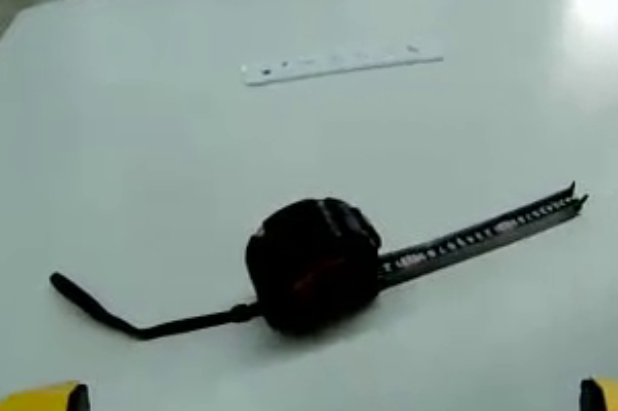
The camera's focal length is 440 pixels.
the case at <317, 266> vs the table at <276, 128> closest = the case
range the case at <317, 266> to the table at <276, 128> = 9.0 in
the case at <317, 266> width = 3.5 in
